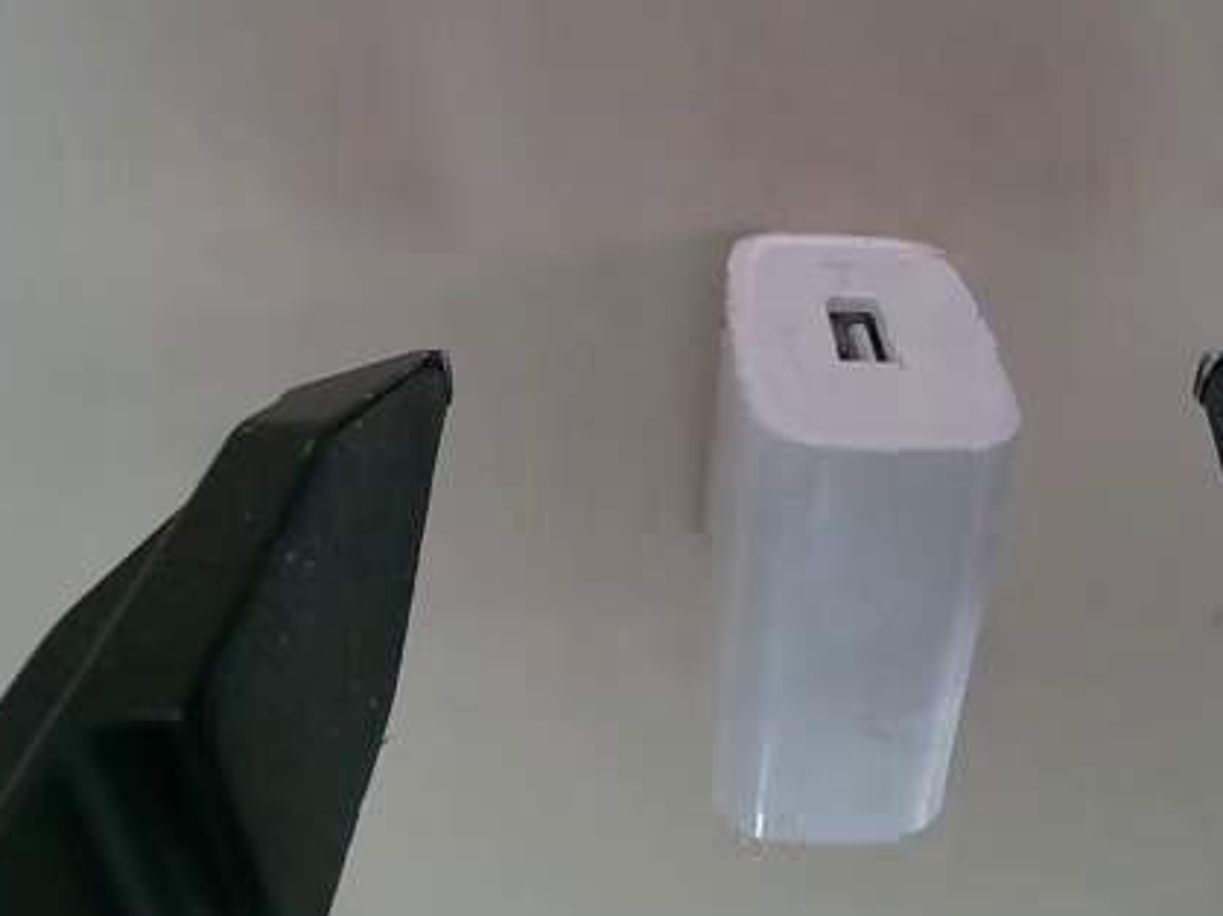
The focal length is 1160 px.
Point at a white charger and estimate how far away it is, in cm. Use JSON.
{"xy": [850, 561], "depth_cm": 9.2}
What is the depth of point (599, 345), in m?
0.124
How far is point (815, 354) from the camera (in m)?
0.098
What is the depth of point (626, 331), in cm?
12.3
